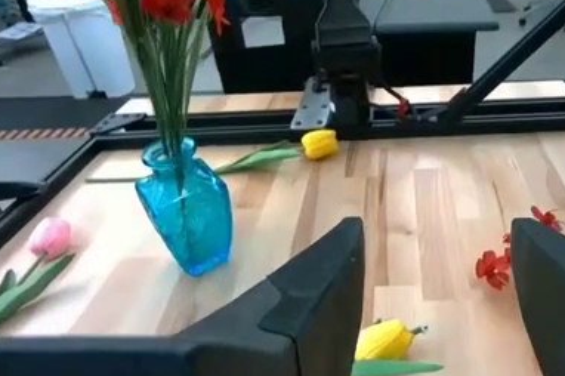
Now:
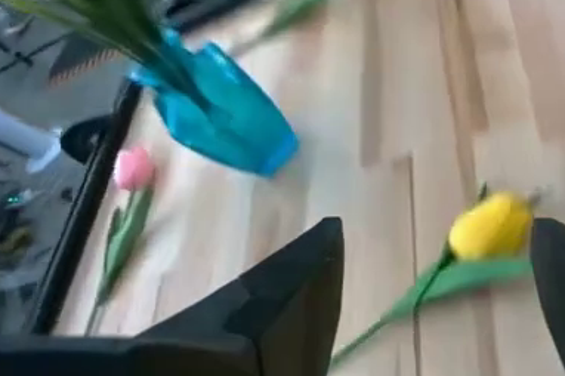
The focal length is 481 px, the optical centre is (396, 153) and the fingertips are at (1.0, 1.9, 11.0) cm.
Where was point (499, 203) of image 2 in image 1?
[394, 324]
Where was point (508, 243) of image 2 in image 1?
[395, 353]
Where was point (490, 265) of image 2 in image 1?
[380, 365]
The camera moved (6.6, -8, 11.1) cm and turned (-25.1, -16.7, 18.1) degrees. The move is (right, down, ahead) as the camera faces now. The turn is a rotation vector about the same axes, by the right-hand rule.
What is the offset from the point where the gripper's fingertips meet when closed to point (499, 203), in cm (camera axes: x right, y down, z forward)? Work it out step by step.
In image 1: (394, 324)
Lens distortion: small
Without the rotation = (394, 324) rotated by (25.1, 16.7, -18.1) degrees = (555, 81)
Parallax in y = 81 − 203 = -122 px
Pixels from centre = 81 − 153 = -72 px
Depth = (focal length × move down − pixels from centre × move ahead) / parallax = (481 × (-8) − (-72) × 11.1) / (-122) = (-3848 − (-799.2)) / (-122) = -3048.8 / (-122) = 25.0 cm
Right of the camera = (x − centre x) × depth / focal length = (499 − 396) × 25.0 / 481 = 5.4 cm
Down from the camera = (y − centre y) × depth / focal length = (203 − 153) × 25.0 / 481 = 2.6 cm
Offset = (right, down, depth) − fingertips = (5.4, 2.6, 25.0) − (1.0, 1.9, 11.0) = (4.4, 0.7, 14.0) cm
Would the fingertips close on that exact spot? no
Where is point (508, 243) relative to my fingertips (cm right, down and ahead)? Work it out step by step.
In image 1: (395, 353)
Lens distortion: small
Without the rotation = (395, 353) rotated by (25.1, 16.7, -18.1) degrees = (563, 107)
Parallax in y = 107 − 243 = -136 px
Pixels from centre = 107 − 153 = -46 px
Depth = (focal length × move down − pixels from centre × move ahead) / parallax = (481 × (-8) − (-46) × 11.1) / (-136) = (-3848 − (-510.6)) / (-136) = -3337.4 / (-136) = 24.5 cm
Right of the camera = (x − centre x) × depth / focal length = (508 − 396) × 24.5 / 481 = 5.7 cm
Down from the camera = (y − centre y) × depth / focal length = (243 − 153) × 24.5 / 481 = 4.6 cm
Offset = (right, down, depth) − fingertips = (5.7, 4.6, 24.5) − (1.0, 1.9, 11.0) = (4.7, 2.7, 13.5) cm
Would the fingertips close on that exact spot? no
